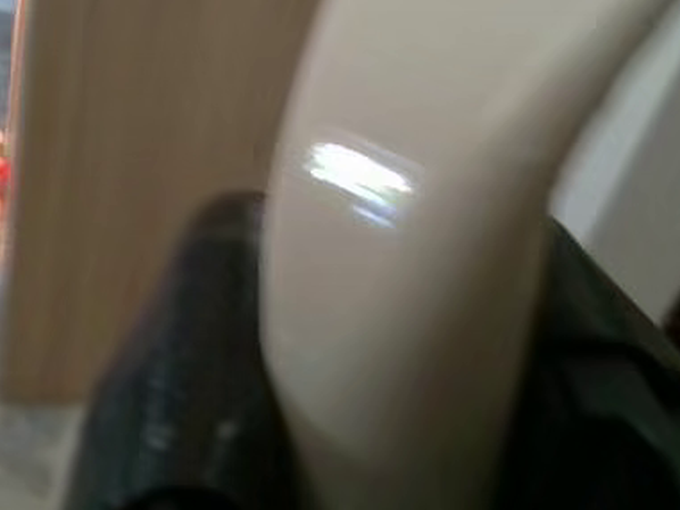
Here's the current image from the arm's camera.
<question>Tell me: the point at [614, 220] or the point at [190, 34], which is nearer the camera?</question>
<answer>The point at [614, 220].</answer>
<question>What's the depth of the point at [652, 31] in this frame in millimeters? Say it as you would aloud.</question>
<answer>Eighty millimetres.</answer>
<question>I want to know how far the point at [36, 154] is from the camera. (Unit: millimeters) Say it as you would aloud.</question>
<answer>Eight hundred sixty-one millimetres.</answer>
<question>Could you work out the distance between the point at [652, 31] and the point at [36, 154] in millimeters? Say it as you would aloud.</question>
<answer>Eight hundred eighty-eight millimetres.</answer>
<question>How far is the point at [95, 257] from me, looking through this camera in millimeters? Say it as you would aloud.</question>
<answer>Nine hundred seventy-five millimetres.</answer>
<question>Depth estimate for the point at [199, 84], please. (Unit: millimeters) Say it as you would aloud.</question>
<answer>Eight hundred eighty-four millimetres.</answer>
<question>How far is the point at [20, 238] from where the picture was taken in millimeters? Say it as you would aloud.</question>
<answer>Nine hundred sixteen millimetres.</answer>
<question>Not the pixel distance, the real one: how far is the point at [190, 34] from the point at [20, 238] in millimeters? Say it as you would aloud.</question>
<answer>Three hundred fifty millimetres.</answer>
